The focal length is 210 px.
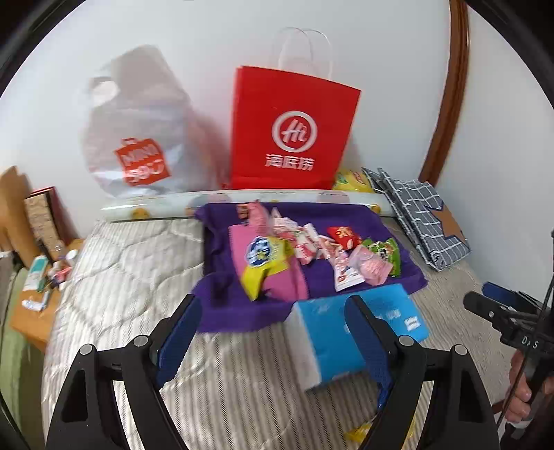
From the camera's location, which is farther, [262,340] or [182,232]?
[182,232]

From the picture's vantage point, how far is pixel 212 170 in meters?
0.397

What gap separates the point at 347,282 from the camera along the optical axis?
268 mm

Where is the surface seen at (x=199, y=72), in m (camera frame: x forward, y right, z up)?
(0.335, -0.160, 0.366)

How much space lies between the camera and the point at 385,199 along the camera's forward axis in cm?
47.0

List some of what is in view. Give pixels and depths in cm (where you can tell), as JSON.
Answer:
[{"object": "cluttered low table", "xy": [35, 287]}, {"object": "rolled mat", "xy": [166, 208], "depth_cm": 33.6}, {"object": "purple cloth", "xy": [225, 301]}, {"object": "red paper bag", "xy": [294, 132], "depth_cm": 36.2}, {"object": "white plastic bag", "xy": [139, 138], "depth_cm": 26.1}]

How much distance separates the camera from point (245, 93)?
0.971 ft

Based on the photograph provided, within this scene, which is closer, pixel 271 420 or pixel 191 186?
pixel 271 420

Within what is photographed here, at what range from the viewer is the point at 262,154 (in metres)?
0.386

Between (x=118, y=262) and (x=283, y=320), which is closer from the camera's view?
(x=283, y=320)

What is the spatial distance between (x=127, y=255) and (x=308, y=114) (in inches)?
15.61

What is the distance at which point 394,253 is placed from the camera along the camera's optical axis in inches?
11.87

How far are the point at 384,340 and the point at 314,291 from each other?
215mm

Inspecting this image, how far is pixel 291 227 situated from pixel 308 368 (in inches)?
8.50

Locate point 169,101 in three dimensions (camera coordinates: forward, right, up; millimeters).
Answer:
(245, -159, 213)

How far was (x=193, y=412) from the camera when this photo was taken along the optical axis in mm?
147

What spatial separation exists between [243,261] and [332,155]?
296 millimetres

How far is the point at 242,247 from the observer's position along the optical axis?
26.2 cm
